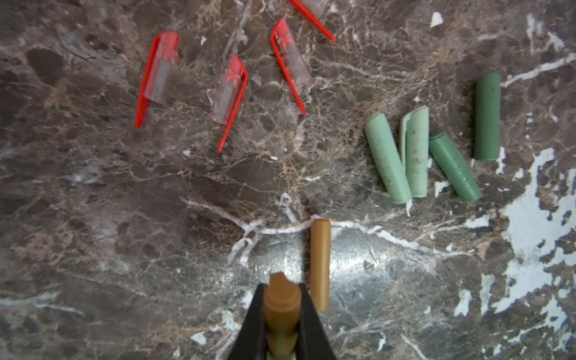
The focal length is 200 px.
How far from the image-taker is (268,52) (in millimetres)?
124

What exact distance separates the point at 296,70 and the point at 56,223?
0.529 feet

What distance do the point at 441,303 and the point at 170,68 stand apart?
0.258m

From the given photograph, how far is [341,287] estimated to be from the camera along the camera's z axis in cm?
15.2

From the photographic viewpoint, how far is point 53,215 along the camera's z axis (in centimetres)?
11.4

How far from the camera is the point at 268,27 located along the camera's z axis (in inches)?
4.82

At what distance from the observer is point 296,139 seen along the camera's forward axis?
0.437ft

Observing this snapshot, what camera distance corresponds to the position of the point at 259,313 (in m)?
0.073

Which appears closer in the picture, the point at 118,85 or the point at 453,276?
the point at 118,85

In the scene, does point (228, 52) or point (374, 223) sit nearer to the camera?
point (228, 52)

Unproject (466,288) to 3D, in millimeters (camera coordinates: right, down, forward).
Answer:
(161, 87, 173)

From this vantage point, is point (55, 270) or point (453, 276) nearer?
point (55, 270)

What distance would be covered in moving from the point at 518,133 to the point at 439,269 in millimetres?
122

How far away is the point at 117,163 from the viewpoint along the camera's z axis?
11.7 centimetres

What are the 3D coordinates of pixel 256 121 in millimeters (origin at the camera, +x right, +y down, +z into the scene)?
(-15, -35, 128)

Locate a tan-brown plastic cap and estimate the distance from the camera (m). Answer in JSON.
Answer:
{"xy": [281, 306], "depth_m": 0.063}

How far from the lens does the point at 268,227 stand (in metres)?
0.137

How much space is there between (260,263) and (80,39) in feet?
0.517
